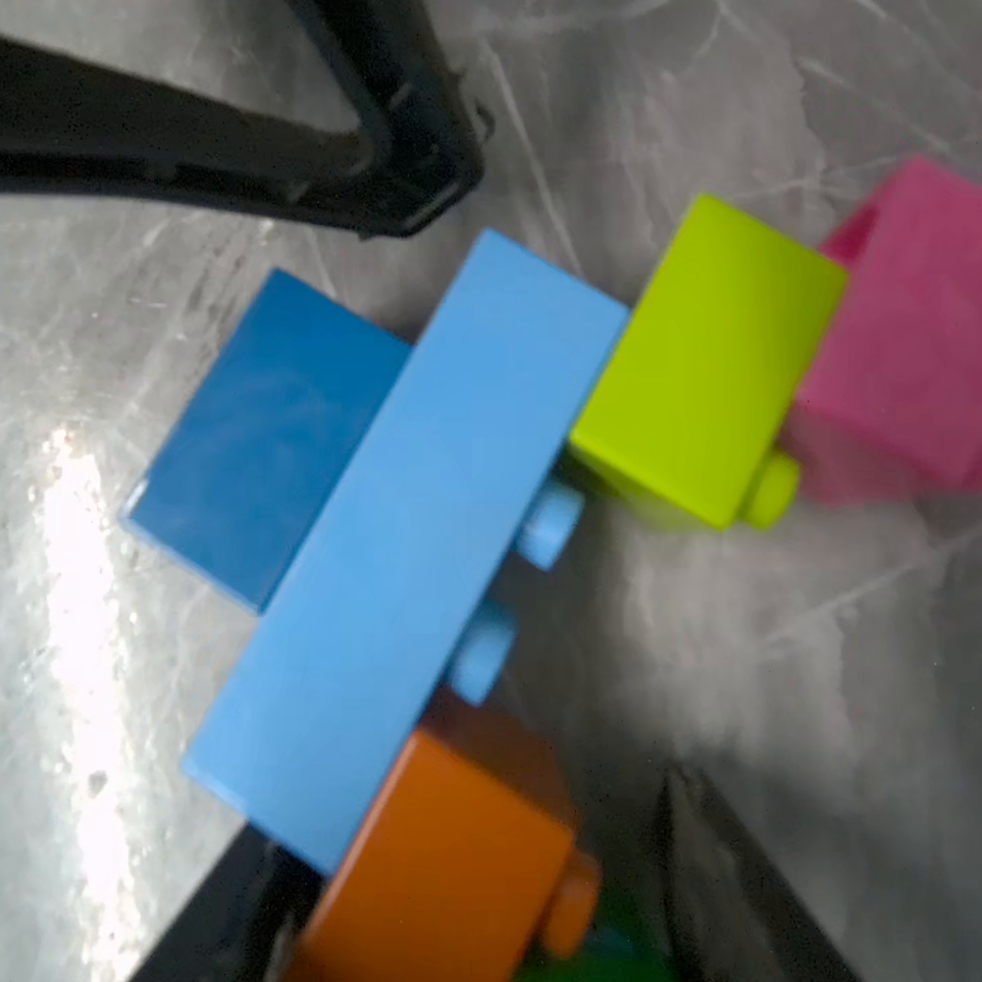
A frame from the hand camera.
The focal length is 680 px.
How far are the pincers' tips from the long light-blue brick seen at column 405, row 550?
4.4 centimeters

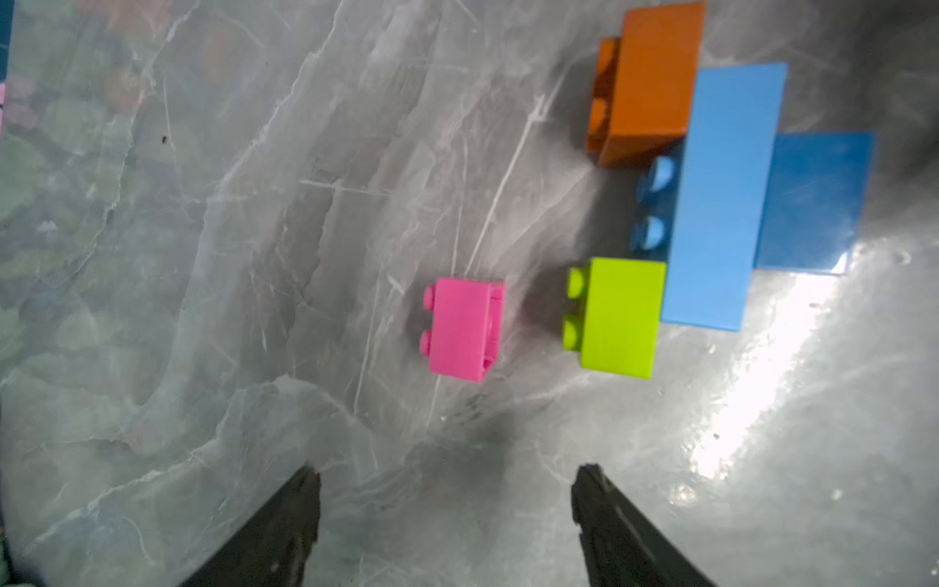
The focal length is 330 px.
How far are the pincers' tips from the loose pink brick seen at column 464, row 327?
4.3 centimeters

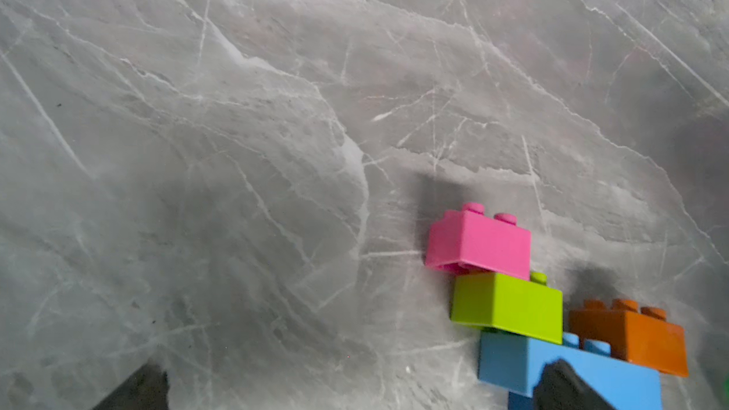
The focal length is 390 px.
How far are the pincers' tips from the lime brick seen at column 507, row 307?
7.9 centimeters

